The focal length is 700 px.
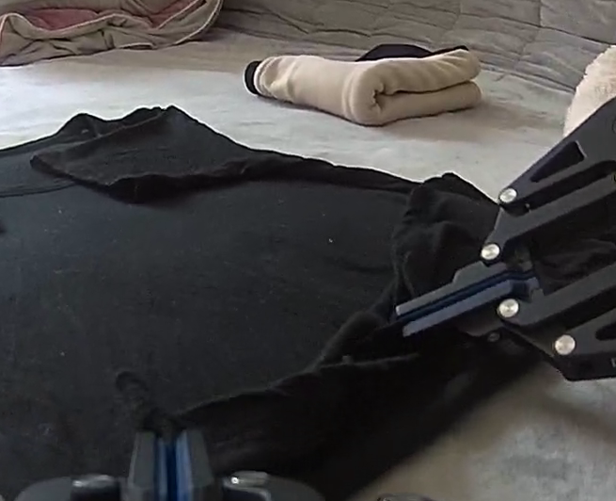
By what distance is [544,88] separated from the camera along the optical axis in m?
0.86

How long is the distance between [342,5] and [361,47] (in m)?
0.10

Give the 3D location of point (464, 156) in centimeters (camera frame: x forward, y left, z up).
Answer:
(59.3, -13.6, 8.0)

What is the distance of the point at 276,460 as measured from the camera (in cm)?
18.7

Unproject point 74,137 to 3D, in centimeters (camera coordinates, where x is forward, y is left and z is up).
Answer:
(59.0, 20.3, 10.1)

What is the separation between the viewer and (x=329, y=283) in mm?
331

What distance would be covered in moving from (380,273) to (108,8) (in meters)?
0.99

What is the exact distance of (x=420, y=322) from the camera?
0.877 ft

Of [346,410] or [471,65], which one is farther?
[471,65]

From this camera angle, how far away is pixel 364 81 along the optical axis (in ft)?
2.17

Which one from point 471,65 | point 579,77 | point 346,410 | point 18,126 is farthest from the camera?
point 579,77

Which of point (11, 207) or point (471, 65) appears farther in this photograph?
point (471, 65)

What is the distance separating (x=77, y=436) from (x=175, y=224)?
0.20 m

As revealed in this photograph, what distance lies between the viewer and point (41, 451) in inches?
7.92

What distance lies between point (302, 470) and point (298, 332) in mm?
96

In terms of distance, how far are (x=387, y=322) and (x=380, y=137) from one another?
388 millimetres

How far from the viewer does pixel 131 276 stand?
32.6cm

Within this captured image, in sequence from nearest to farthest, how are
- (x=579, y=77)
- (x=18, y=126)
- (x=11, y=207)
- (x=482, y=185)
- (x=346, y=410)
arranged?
(x=346, y=410) < (x=11, y=207) < (x=482, y=185) < (x=18, y=126) < (x=579, y=77)

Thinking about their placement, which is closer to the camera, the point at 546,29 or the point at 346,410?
the point at 346,410

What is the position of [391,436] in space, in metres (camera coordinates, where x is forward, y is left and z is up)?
(0.226, -0.029, -0.060)

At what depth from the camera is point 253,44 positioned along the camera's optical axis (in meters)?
1.17

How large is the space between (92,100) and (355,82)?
29.6 cm

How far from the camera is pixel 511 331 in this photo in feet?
0.81
